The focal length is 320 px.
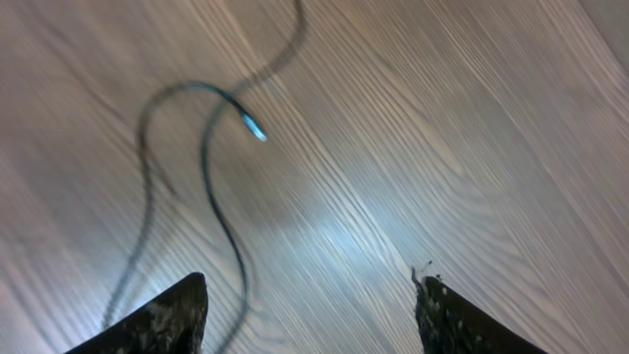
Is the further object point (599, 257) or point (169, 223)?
point (599, 257)

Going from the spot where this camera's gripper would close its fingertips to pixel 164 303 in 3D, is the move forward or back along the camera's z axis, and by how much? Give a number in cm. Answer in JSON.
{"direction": "back", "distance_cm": 2.4}

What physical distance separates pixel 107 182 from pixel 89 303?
0.427 feet

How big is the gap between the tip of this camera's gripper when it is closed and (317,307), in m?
0.29

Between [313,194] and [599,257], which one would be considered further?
[599,257]

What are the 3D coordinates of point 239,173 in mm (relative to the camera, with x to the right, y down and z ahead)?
(-85, -5, 356)

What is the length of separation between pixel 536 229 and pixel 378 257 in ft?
0.66

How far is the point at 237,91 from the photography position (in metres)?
0.36

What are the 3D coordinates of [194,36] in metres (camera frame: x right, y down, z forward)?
(-0.136, -0.157, 0.355)

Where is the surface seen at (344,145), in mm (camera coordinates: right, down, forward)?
(33, -38, 369)

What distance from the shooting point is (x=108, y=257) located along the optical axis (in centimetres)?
34.0

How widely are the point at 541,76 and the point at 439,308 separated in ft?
1.44

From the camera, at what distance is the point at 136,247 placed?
0.34 meters

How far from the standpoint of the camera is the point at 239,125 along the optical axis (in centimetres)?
35.7

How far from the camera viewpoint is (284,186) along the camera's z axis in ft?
1.18

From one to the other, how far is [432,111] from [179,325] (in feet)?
1.21

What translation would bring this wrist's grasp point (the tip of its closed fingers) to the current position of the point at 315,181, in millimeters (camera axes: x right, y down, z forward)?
(2, -29, 269)

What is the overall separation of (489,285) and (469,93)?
0.765 feet

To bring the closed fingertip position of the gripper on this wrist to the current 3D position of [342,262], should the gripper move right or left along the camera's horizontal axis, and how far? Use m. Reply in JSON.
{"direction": "right", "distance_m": 0.032}

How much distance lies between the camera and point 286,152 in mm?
362

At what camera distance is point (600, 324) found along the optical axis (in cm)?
39.5

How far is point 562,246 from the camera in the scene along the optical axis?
39.4cm

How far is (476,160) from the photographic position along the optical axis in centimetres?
38.5

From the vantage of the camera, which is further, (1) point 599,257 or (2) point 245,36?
(1) point 599,257

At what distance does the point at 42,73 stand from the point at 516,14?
555 millimetres
